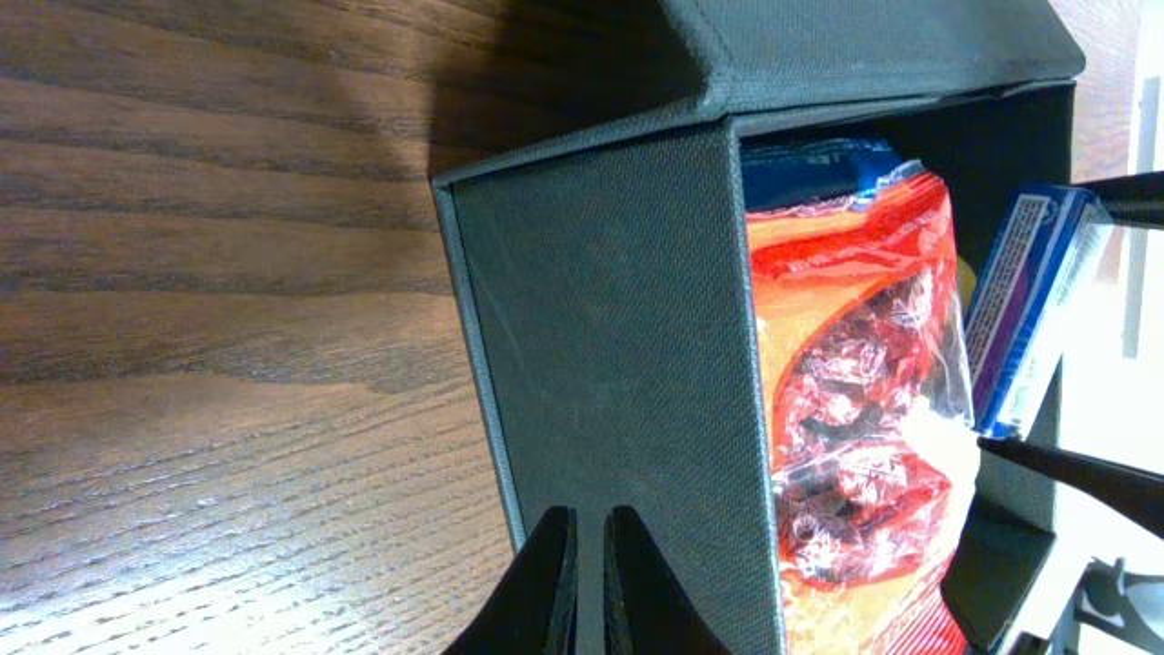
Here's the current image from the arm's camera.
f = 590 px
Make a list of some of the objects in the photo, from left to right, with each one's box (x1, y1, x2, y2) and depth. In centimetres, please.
1. dark gray storage box: [433, 0, 1084, 653]; 10.6 cm
2. red plastic snack bag: [749, 164, 978, 653]; 13.8 cm

